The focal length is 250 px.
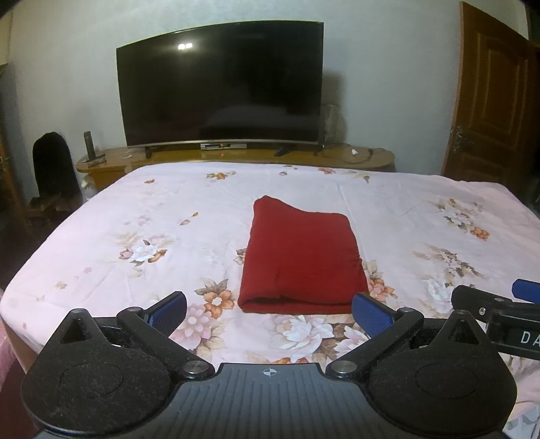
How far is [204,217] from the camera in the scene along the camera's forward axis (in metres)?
0.633

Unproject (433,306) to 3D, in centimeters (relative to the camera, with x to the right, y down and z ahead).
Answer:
(31.7, 14.5, 40.6)

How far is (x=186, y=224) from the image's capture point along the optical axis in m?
0.608

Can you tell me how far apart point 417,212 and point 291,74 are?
886 millimetres

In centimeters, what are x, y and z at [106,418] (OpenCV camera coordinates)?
(-3.6, 4.0, 3.5)

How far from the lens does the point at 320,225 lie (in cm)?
52.5

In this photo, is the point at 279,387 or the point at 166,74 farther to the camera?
the point at 166,74

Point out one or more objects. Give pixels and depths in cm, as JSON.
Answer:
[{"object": "floral bedsheet", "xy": [135, 215], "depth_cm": 62.9}, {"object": "red garment", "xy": [300, 260], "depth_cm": 44.3}]

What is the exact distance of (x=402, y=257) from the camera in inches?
20.63

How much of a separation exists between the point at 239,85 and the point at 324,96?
1.736 ft

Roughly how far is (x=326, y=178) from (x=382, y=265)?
0.435m

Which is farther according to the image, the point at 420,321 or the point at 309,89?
the point at 309,89

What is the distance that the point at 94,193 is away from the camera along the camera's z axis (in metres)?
1.395

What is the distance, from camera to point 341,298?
0.396 metres

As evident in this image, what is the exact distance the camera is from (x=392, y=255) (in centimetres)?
53.2

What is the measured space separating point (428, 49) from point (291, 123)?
3.563 ft

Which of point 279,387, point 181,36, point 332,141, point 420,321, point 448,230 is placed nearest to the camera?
point 279,387

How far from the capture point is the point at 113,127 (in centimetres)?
150.9
